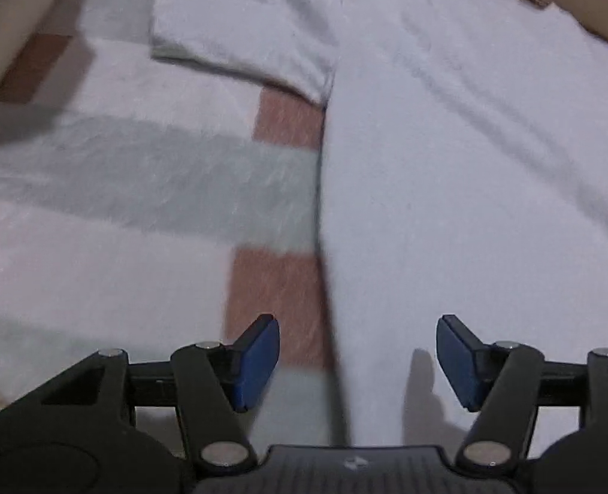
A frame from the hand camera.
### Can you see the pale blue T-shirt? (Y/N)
Y

